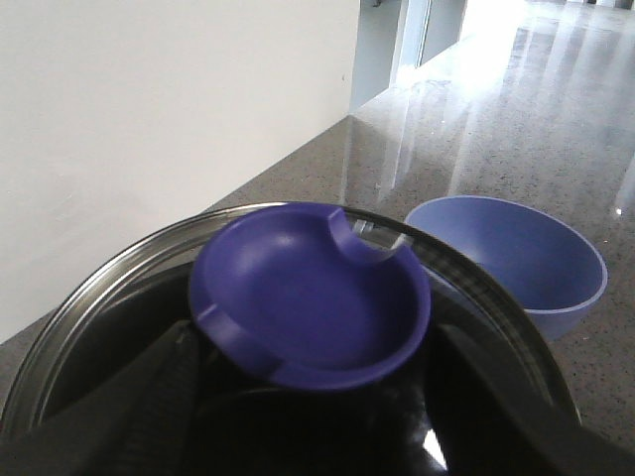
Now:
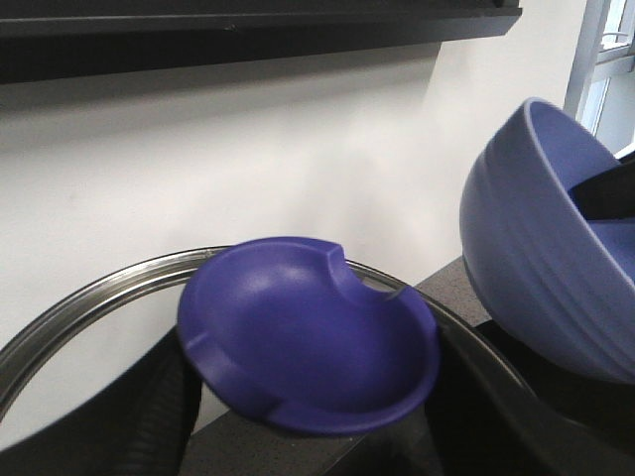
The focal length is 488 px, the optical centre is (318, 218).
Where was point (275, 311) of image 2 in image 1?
moved
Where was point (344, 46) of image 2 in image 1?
out of view
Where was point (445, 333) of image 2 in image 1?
on the gripper
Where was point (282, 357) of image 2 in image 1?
moved
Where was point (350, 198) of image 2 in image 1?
[16, 106]
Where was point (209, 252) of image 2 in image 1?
moved
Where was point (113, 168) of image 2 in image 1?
out of view
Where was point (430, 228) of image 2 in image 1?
[192, 148]
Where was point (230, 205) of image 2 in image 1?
out of view
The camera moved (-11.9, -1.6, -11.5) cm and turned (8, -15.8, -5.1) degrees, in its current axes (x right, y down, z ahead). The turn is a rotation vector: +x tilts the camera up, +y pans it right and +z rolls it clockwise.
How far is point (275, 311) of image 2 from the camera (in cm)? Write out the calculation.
In image 1: it moved, so can't triangulate
Estimated depth ≈ 11.9 cm
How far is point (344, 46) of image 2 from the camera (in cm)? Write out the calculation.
In image 1: out of view, so can't triangulate
Estimated depth ≈ 30.5 cm
